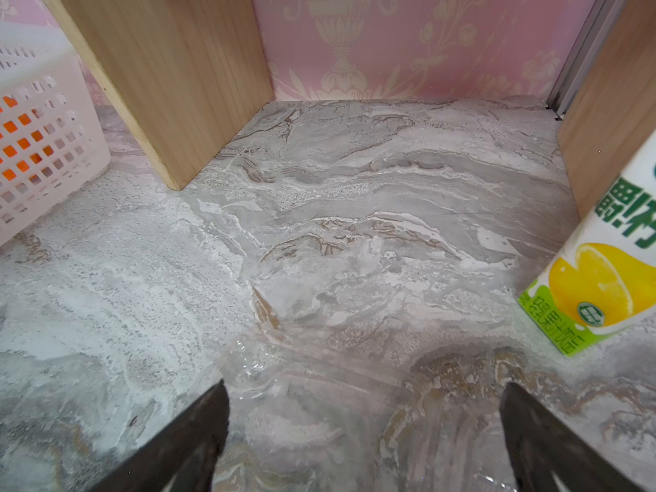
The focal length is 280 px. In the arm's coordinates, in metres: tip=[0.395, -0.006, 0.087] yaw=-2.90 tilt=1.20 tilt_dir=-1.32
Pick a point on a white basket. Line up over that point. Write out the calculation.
White basket: at (35, 141)
Where the gripper would land: (363, 441)
Offset right in the image ≈ -0.265 m
Offset up in the image ≈ 0.175 m
Image right, in the arm's axes = (cos(yaw), sin(yaw)) = (cos(-2.90), sin(-2.90)) = (-0.971, -0.239)
Image up, in the arm's axes = (-sin(yaw), cos(yaw)) = (0.239, -0.971)
Move = offset right × image right + offset up × image up = -0.265 × (-0.971, -0.239) + 0.175 × (0.239, -0.971) = (0.299, -0.107) m
Goal = tip + move = (0.395, -0.006) + (0.299, -0.107) = (0.694, -0.113) m
Length of the move = √(0.299² + (-0.107)²) = 0.318 m
Already lined up (within 0.02 m)? 0.318 ≥ 0.02, so no
